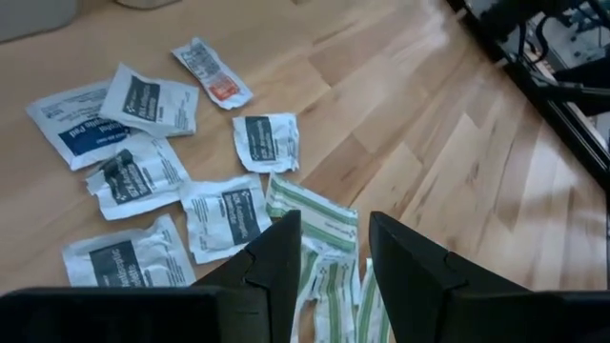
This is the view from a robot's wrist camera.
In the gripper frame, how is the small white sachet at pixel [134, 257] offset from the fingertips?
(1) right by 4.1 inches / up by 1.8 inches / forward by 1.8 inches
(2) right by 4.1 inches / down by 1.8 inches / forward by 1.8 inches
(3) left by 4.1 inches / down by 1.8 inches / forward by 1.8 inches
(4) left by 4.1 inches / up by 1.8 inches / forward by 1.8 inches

3

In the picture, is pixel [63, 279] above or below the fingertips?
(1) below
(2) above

1

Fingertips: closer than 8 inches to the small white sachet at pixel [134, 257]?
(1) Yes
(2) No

1

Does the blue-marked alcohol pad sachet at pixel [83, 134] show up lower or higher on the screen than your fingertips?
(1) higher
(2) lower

1

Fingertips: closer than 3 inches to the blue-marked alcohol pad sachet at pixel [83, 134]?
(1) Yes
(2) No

2

